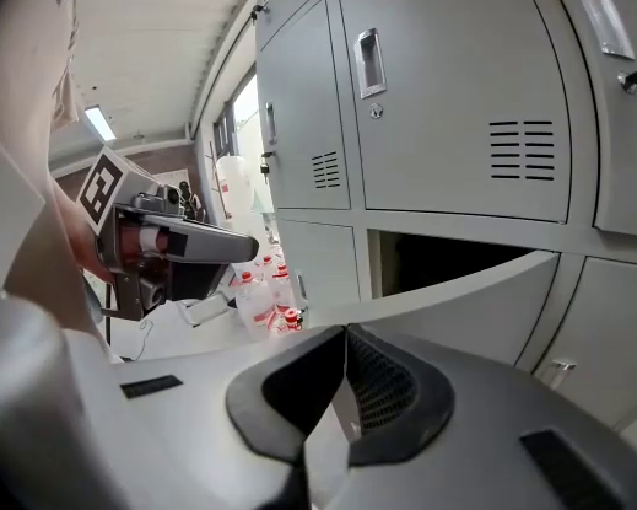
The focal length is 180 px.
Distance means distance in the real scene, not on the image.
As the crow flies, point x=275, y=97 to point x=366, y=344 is 20 inches.
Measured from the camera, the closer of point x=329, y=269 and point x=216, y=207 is point x=329, y=269.
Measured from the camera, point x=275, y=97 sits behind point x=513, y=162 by 9 inches.
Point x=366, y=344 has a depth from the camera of 3 inches.
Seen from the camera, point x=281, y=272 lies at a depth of 51 inches.
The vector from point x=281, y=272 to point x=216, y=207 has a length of 112 inches.
